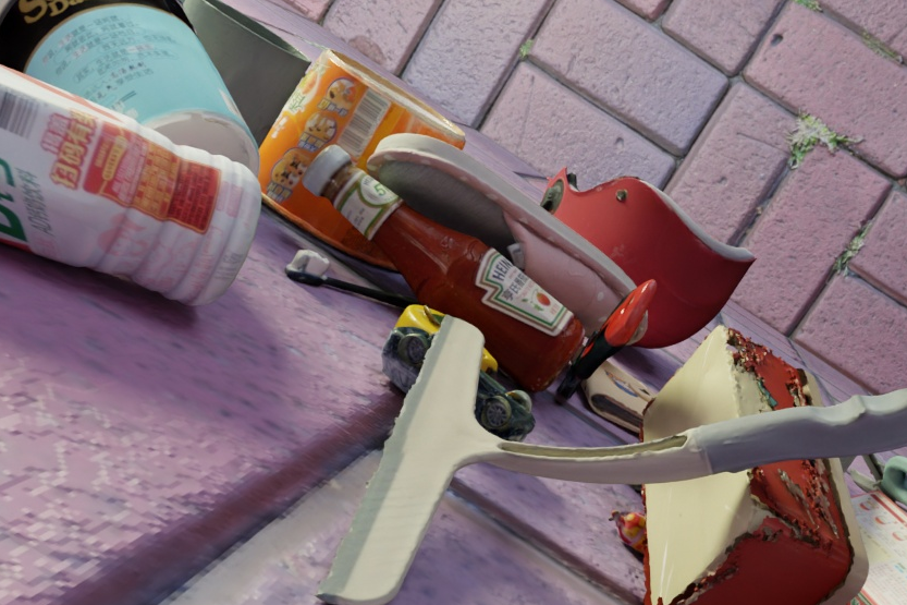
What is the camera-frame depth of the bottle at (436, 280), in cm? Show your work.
Opposite edges: (315, 158), (566, 366)
Actual span across the line of sight ≈ 21.2 cm
Span in the image = √((566 − 315)² + (366 − 158)²) = 326 px
Focal length ≈ 1000 px
Depth = focal length × actual span / span in the image = 1000 × 21.2 / 326 = 65.0 cm
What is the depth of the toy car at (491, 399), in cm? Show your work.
Opposite edges: (382, 348), (534, 417)
Actual span across the line of sight ≈ 8.7 cm
Span in the image = √((534 − 382)² + (417 − 348)²) = 167 px
Depth = focal length × actual span / span in the image = 1000 × 8.7 / 167 = 52.1 cm
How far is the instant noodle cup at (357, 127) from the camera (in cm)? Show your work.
Opposite edges: (316, 59), (463, 148)
Actual span across the line of sight ≈ 12.9 cm
Span in the image = √((463 − 316)² + (148 − 59)²) = 172 px
Depth = focal length × actual span / span in the image = 1000 × 12.9 / 172 = 75.0 cm
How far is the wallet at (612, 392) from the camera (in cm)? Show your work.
Opposite edges: (580, 384), (641, 431)
Actual span across the line of sight ≈ 6.0 cm
Span in the image = √((641 − 580)² + (431 − 384)²) = 77 px
Depth = focal length × actual span / span in the image = 1000 × 6.0 / 77 = 77.9 cm
